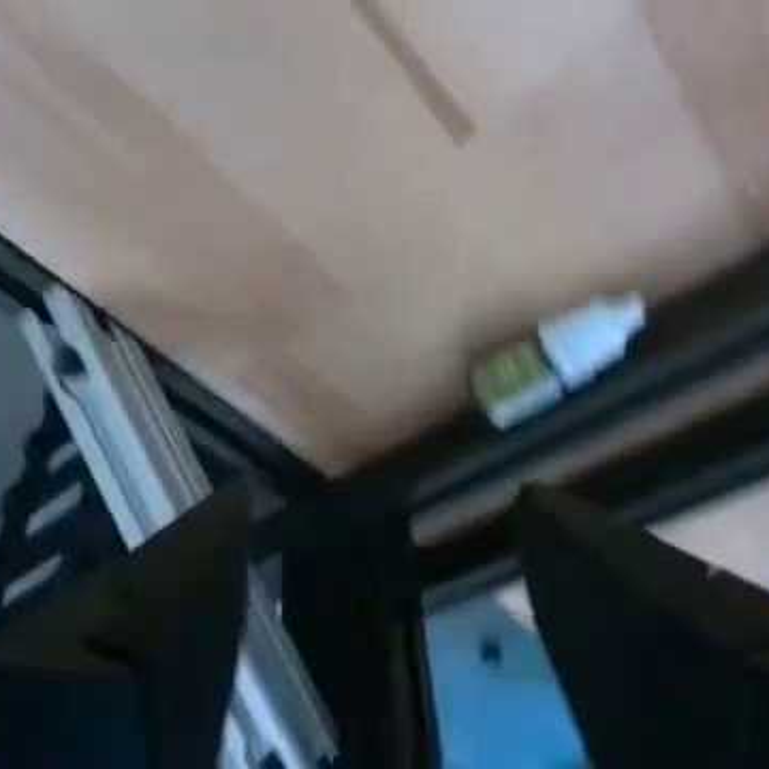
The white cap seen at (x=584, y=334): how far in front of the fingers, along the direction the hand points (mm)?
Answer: 81 mm.
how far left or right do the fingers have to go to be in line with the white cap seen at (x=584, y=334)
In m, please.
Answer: Right by 0.059 m.
